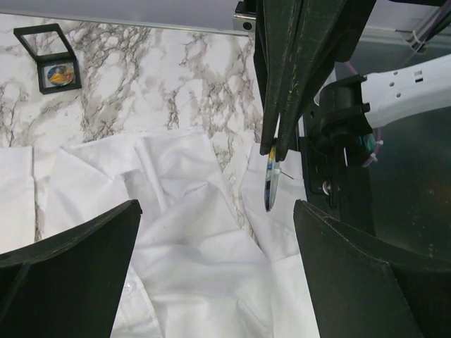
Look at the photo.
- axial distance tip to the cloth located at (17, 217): 5.2 inches
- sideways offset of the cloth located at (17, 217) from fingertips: Left: 12.4 inches
